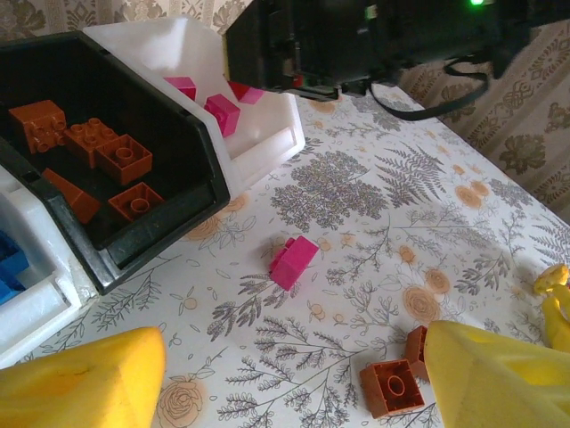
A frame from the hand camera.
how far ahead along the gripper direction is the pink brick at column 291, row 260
15.4 cm.

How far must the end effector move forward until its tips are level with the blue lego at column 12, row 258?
10.4 cm.

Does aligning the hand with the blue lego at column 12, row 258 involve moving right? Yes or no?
No.

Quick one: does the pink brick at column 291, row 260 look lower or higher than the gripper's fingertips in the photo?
Higher.

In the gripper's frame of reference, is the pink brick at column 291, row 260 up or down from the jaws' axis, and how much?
Down 7.6 cm.

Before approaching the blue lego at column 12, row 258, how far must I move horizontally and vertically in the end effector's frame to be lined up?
Left 16.7 cm, down 4.1 cm.

